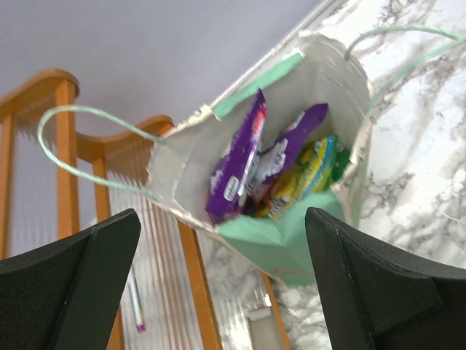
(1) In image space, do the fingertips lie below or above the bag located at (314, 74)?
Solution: The fingertips appear below the bag located at (314, 74) in the 2D image.
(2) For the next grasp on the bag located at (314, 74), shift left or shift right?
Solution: I'd say right.
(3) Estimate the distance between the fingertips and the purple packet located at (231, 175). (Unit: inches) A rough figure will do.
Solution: 5 in.
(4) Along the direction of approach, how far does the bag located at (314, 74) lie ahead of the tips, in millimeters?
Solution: Close to 212 mm.
